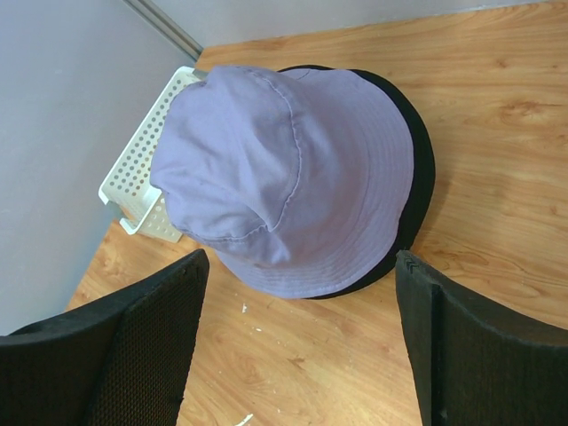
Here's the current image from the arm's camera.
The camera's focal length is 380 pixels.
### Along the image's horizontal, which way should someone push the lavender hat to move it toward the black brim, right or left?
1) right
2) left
1

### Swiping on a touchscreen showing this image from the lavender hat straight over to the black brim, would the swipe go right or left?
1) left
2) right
2

